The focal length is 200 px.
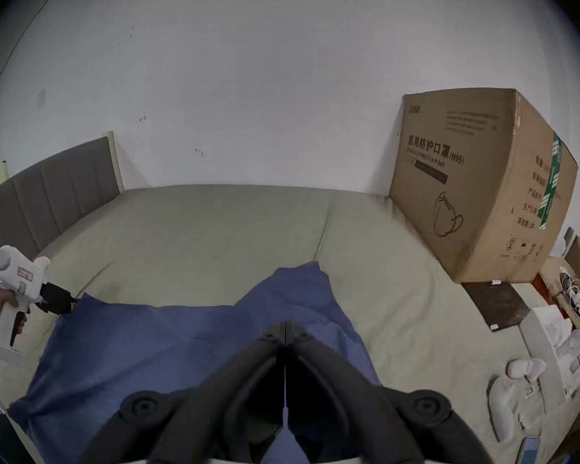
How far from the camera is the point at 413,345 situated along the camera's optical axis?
26.9cm

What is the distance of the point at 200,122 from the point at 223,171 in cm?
26.9

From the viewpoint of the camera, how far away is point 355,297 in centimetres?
36.8

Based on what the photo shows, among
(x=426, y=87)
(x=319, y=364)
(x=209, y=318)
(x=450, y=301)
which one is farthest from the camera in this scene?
(x=426, y=87)

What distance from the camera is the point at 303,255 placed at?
18.76 inches

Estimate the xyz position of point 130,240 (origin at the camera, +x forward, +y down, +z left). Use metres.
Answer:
(0.495, 0.020, 0.486)

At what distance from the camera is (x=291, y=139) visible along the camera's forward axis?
0.837 metres

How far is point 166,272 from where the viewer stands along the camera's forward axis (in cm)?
39.2

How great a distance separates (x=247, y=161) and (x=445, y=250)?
85.7cm

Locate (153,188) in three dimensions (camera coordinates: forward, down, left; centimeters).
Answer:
(92.8, -24.6, 73.7)

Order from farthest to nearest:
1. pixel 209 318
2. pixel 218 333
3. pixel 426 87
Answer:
1. pixel 426 87
2. pixel 209 318
3. pixel 218 333

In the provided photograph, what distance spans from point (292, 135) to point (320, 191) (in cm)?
27.6

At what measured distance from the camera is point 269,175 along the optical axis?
3.038 feet

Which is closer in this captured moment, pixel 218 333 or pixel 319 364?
pixel 319 364

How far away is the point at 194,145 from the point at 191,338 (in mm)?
890

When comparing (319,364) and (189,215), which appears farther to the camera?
(189,215)

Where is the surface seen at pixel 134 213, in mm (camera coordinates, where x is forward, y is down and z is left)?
(655, -80, 618)

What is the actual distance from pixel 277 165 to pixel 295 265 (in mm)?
599

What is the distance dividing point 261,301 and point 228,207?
441mm

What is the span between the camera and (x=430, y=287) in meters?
0.391

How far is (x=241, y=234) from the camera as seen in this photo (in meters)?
0.547

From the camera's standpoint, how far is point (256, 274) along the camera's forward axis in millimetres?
413

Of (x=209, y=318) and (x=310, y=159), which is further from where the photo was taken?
(x=310, y=159)
